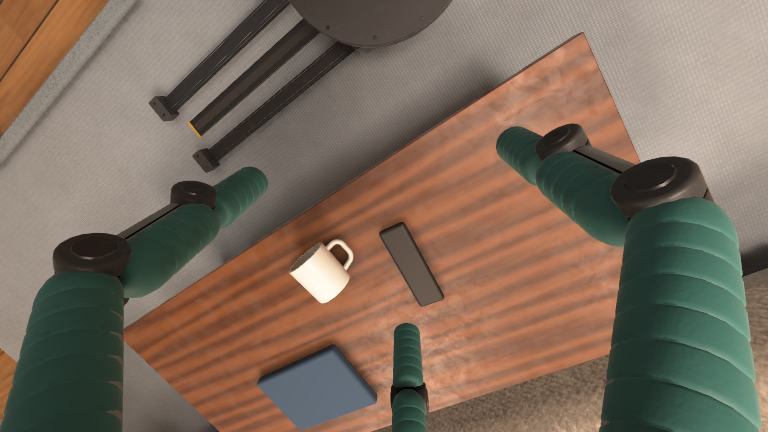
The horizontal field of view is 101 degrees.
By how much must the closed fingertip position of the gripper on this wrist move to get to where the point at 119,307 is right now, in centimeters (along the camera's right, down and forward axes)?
(-6.5, 1.5, -9.1)

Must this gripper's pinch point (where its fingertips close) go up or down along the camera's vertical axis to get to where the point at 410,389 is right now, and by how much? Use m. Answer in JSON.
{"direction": "down", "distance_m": 0.079}

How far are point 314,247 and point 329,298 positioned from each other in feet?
0.394

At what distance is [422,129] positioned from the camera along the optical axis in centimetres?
96.5

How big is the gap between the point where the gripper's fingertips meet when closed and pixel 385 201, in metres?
0.477

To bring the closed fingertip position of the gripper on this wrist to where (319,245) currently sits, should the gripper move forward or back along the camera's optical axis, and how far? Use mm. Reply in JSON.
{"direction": "forward", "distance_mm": 524}

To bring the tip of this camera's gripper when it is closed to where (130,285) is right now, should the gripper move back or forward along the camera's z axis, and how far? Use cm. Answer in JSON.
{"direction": "back", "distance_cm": 8.3}

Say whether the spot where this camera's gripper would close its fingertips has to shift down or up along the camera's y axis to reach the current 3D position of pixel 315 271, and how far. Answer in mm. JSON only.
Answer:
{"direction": "down", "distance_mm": 102}

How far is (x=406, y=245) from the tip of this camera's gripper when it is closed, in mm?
490

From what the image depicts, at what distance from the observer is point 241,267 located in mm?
755

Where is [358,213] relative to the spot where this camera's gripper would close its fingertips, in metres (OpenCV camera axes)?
(-0.055, -0.012, 0.494)

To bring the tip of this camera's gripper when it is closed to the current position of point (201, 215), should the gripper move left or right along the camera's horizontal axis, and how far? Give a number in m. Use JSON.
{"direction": "left", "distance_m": 0.065}

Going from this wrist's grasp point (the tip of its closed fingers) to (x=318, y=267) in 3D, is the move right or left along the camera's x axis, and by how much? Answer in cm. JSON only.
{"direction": "left", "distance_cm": 13.2}

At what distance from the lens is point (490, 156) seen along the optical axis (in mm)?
581

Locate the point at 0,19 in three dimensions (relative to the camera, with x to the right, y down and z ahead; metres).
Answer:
(-1.258, -0.644, 1.049)

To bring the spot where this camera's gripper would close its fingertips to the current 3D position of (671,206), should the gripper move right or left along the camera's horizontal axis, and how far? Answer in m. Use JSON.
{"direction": "right", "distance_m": 0.051}

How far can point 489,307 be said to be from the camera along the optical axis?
69.9 cm

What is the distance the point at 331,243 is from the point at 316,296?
0.367 feet

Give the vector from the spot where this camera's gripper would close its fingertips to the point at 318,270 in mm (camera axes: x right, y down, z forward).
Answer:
(-132, 101, 463)

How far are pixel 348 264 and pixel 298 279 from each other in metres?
0.108
